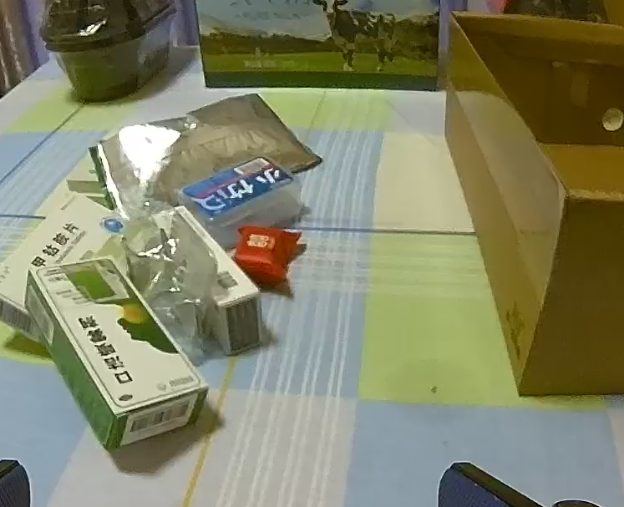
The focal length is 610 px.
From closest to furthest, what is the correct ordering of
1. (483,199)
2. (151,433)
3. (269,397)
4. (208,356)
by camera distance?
1. (151,433)
2. (269,397)
3. (208,356)
4. (483,199)

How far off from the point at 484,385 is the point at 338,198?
223mm

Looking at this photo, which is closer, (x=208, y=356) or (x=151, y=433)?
(x=151, y=433)

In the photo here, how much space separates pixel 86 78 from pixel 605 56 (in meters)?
0.568

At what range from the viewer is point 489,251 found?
0.425 metres

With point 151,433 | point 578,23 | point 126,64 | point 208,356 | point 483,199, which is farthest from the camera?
point 126,64

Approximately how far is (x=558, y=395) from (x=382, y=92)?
458 mm

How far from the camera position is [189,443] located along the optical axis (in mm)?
313

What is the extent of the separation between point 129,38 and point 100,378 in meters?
0.508

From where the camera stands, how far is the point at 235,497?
0.286 m

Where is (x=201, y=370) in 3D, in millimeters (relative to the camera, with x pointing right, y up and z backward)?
(-65, -69, -360)

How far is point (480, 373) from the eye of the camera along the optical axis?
354 millimetres

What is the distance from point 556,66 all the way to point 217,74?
383 millimetres

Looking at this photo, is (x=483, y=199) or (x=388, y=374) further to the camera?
(x=483, y=199)

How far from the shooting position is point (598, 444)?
1.005 feet

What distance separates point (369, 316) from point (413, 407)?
80mm

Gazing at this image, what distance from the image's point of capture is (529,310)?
323 millimetres

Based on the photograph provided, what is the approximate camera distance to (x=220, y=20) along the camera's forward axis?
0.677m

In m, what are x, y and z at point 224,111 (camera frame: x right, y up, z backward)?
(-0.073, 0.122, -0.524)

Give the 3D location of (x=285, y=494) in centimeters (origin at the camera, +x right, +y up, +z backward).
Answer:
(-1.1, -11.6, -28.8)

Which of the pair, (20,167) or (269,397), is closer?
(269,397)

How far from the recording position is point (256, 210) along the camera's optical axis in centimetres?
47.0

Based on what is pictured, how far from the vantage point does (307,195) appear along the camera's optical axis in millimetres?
522
